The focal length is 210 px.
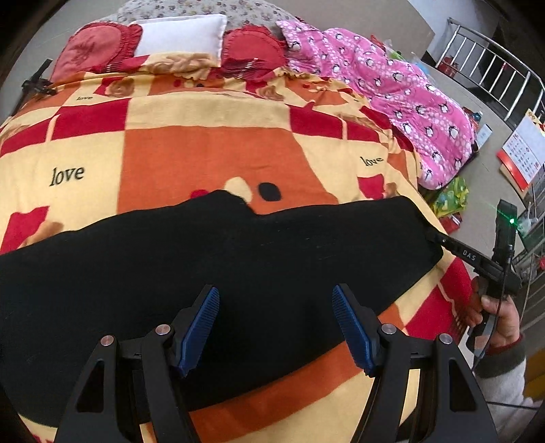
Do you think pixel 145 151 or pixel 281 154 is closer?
pixel 145 151

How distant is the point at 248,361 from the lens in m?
0.113

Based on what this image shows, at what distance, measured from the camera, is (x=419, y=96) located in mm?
599

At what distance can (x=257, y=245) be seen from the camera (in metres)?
0.156

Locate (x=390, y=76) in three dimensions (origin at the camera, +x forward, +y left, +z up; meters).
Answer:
(0.666, -0.536, 0.733)

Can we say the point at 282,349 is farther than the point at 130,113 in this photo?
No

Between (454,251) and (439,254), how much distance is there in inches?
2.96

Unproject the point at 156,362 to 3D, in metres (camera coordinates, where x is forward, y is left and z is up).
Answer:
(0.053, 0.041, -0.044)

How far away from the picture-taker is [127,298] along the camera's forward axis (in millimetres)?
105

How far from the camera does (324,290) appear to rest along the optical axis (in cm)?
15.9

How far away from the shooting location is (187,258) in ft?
0.440

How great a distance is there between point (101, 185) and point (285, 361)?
234 millimetres

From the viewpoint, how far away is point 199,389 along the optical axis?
94mm

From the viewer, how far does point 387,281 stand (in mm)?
195

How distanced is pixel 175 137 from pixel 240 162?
8.8cm

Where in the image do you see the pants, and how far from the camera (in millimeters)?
[238, 259], 146 millimeters

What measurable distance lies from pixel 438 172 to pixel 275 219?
2.736ft

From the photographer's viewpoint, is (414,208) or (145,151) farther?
(414,208)
